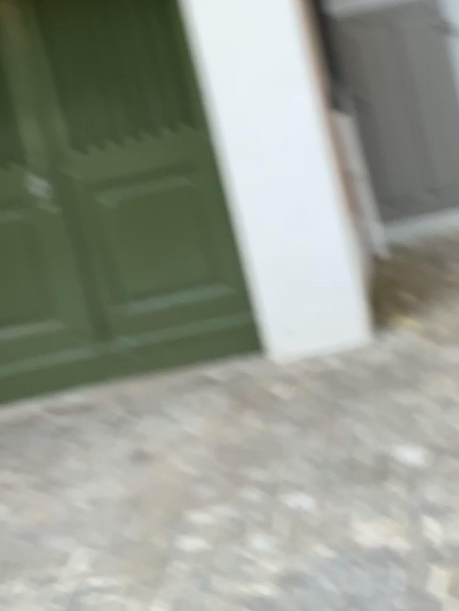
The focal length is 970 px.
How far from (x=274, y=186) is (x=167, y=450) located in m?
1.22

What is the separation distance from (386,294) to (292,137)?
90cm

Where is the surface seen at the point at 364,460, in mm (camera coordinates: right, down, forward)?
(406, 461, 2953)

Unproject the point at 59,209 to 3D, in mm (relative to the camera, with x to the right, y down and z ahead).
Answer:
(-762, -434, 4360)

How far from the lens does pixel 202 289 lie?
435 centimetres

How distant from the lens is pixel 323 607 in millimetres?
2341

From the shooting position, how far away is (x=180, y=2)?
12.9 feet

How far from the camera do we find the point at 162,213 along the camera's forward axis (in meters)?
4.31

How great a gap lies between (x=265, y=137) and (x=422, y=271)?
1119 mm

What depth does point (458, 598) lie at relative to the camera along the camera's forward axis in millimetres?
2235

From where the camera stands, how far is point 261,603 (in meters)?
2.43

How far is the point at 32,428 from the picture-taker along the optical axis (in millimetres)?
4041

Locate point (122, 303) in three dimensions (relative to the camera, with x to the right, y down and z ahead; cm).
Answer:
(-48, -1, 442)

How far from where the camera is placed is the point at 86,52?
419 centimetres

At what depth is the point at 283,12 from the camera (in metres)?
3.87
